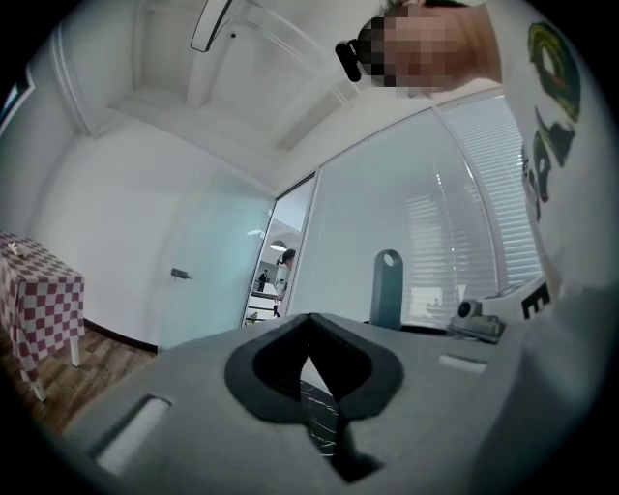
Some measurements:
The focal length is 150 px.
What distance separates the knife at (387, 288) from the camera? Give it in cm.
12.2

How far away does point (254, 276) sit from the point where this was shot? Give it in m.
1.802

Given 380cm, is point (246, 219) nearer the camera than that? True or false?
true

